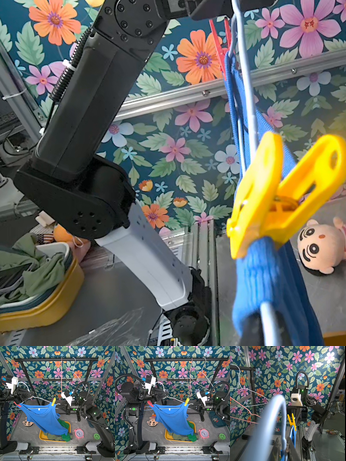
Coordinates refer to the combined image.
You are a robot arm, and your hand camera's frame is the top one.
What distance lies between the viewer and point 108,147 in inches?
32.00

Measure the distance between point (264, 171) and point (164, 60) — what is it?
62.3 cm

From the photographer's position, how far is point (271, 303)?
0.261 ft

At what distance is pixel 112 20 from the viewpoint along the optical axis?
1.025 feet

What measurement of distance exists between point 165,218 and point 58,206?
0.516m

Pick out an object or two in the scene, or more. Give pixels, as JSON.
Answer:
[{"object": "yellow clothespin", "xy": [282, 186]}]

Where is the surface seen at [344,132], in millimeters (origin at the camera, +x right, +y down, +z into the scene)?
(462, -104, 708)

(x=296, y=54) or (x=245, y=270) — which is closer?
(x=245, y=270)

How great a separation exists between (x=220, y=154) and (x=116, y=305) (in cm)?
43.7

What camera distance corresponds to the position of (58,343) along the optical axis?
788 millimetres

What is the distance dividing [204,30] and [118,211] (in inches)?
15.95

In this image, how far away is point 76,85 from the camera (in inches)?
13.98

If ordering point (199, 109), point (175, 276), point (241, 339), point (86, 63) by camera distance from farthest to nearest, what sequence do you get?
point (199, 109)
point (175, 276)
point (86, 63)
point (241, 339)

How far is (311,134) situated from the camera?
724mm

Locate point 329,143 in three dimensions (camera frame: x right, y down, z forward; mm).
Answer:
(54, -10, 91)

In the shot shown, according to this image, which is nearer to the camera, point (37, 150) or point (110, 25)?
point (110, 25)

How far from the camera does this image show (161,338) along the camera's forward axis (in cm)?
66.8

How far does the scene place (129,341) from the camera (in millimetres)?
710
